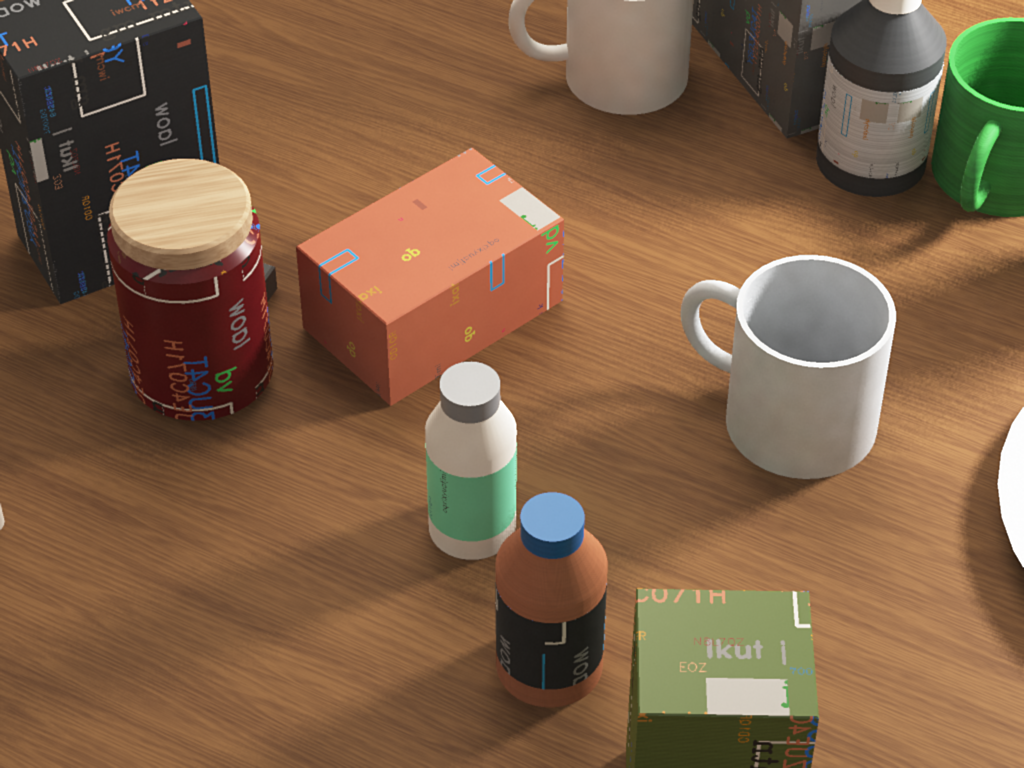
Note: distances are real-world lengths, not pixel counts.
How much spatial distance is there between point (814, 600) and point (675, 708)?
221 mm

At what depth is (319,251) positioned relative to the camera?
1.326 metres

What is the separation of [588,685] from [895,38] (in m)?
0.432

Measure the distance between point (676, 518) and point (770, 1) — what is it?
0.352m

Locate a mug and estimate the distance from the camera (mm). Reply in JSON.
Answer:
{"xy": [794, 395], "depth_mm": 1255}

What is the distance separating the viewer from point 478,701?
120.0 centimetres

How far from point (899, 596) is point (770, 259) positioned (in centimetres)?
25.5

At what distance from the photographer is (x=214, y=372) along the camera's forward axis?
1.296 meters

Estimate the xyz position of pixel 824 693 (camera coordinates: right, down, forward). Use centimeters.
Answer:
(15.6, 15.4, 120.3)

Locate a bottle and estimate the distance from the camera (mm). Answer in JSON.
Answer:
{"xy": [550, 604], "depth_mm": 1139}

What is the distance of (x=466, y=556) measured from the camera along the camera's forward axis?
4.134ft

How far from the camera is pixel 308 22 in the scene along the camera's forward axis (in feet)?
5.143

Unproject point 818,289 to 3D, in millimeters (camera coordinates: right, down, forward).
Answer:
(166, -51, 1307)

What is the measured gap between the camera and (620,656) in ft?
3.999

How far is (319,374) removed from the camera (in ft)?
4.437

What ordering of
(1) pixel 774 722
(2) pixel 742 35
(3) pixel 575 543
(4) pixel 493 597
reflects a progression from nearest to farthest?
(1) pixel 774 722 < (3) pixel 575 543 < (4) pixel 493 597 < (2) pixel 742 35

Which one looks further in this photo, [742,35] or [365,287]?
[742,35]

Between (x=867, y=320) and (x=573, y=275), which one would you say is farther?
(x=573, y=275)

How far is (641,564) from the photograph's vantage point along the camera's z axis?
4.132 ft
